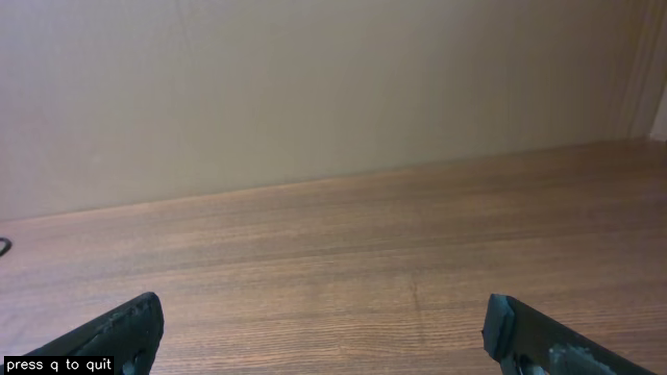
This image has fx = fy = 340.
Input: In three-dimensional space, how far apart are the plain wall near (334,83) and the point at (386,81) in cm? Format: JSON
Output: {"estimate_cm": 8.8}
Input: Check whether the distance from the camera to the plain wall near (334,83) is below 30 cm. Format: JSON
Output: {"estimate": false}
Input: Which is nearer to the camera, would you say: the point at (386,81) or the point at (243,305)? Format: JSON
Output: {"estimate": "point at (243,305)"}
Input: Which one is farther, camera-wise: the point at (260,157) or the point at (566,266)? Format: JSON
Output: {"estimate": "point at (260,157)"}
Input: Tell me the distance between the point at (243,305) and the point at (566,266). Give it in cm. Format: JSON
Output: {"estimate_cm": 34.5}
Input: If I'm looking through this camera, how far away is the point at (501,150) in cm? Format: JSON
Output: {"estimate_cm": 62.0}
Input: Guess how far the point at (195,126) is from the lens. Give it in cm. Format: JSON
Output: {"estimate_cm": 60.6}
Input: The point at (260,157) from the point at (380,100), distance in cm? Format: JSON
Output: {"estimate_cm": 24.3}
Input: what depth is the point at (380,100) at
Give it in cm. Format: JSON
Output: {"estimate_cm": 58.2}
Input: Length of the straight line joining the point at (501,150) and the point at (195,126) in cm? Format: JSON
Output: {"estimate_cm": 56.0}
